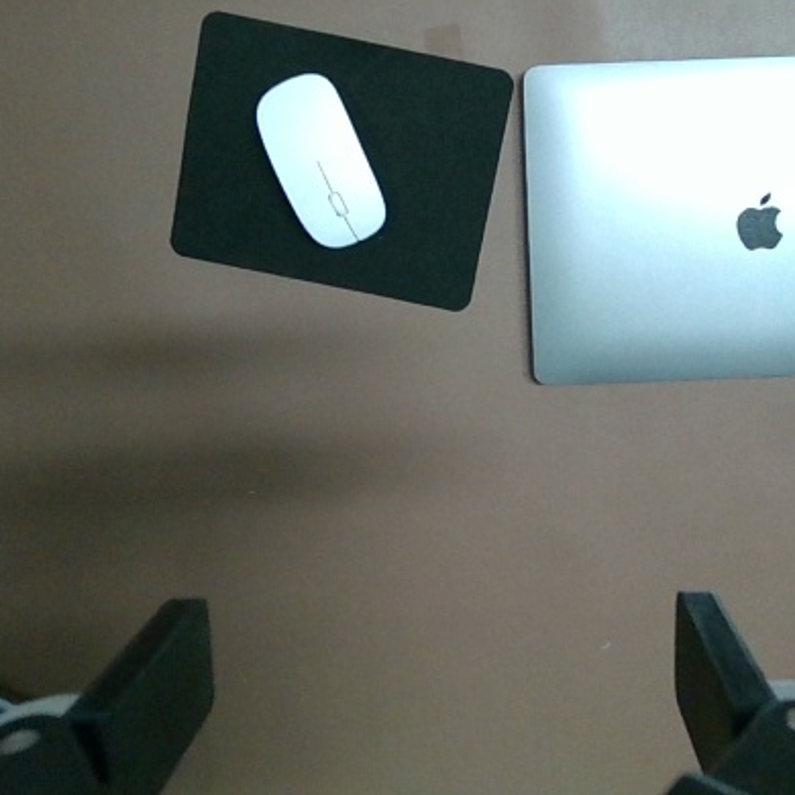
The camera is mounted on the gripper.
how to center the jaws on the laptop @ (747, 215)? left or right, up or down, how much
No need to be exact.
7 inches to the right and 4 inches up, roughly.
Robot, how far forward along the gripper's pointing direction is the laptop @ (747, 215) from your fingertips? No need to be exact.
Looks like 15 inches.
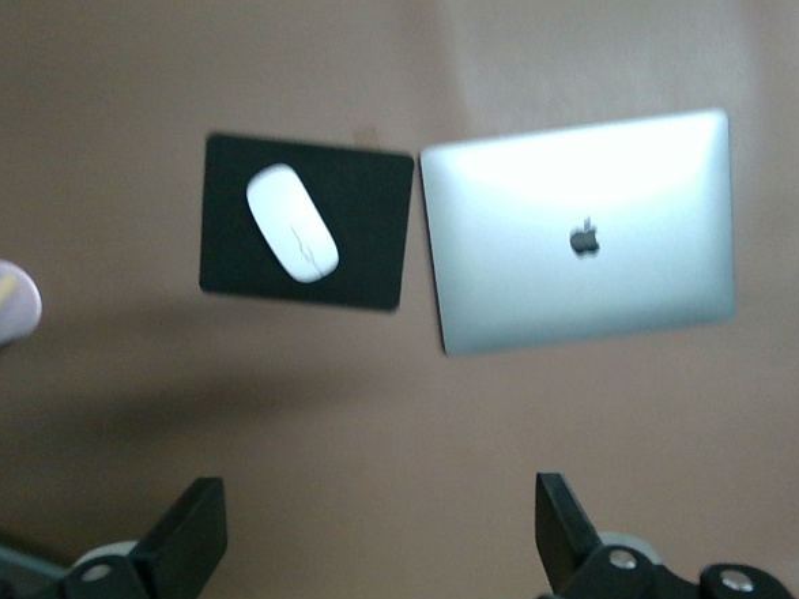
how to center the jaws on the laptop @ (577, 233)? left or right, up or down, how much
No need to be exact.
7 inches to the right and 3 inches up, roughly.
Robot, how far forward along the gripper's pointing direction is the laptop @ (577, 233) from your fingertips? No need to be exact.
Looks like 15 inches.
